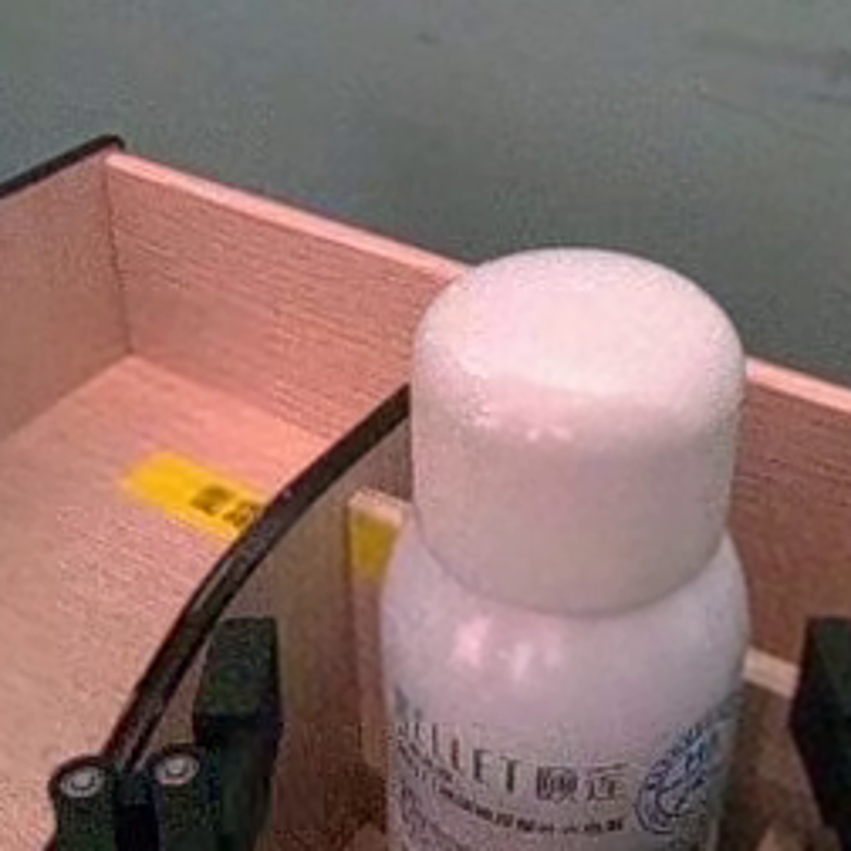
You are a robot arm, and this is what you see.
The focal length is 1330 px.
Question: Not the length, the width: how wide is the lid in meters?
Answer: About 0.034m.

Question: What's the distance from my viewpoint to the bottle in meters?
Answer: About 0.141m.

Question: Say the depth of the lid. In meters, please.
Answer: About 0.135m.

